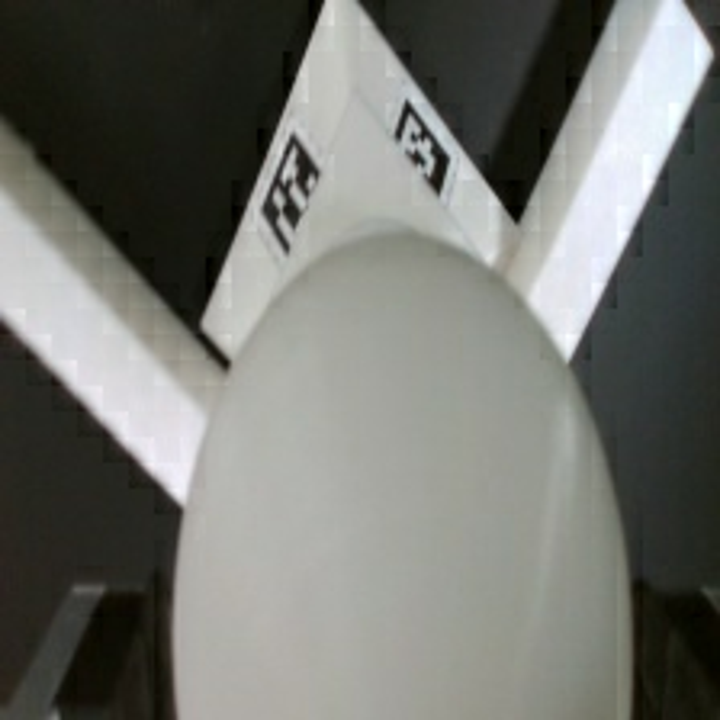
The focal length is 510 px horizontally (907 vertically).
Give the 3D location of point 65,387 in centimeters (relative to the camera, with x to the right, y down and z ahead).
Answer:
(-11.4, 0.7, 19.3)

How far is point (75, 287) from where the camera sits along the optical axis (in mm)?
158

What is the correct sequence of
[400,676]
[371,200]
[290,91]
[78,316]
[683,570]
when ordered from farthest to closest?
[683,570]
[290,91]
[78,316]
[371,200]
[400,676]

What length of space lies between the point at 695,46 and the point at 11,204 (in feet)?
0.700

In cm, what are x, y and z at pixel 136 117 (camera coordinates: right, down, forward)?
(-8.1, -4.7, 18.0)

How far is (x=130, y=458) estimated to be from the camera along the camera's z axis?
200 mm

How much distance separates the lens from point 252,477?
0.221 feet

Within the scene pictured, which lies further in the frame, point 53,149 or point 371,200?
point 53,149

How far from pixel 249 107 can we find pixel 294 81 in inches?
0.67

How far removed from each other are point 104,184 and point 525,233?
0.503 ft

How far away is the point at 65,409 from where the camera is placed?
0.639 ft

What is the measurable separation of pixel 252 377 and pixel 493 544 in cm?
3.5

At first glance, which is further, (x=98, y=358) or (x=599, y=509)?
(x=98, y=358)

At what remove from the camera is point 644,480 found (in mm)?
221

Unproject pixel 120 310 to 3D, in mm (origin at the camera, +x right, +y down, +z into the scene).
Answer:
(-78, -8, 163)

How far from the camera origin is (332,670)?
0.213 feet

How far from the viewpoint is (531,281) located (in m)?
0.174

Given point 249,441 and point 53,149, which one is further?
point 53,149

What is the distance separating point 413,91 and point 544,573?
13.2cm

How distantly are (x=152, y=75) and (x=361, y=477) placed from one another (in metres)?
0.148

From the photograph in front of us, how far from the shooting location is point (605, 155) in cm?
16.6

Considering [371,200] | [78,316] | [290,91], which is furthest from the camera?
[290,91]

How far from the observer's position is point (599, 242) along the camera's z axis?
170 mm
